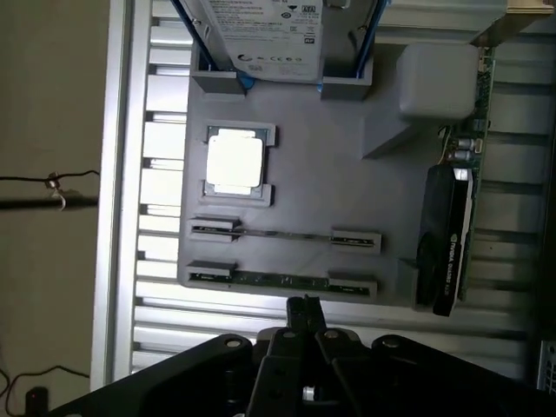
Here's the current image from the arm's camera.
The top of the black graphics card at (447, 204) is 7.2 cm above the table.
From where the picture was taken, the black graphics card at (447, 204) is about 19.8 cm away.
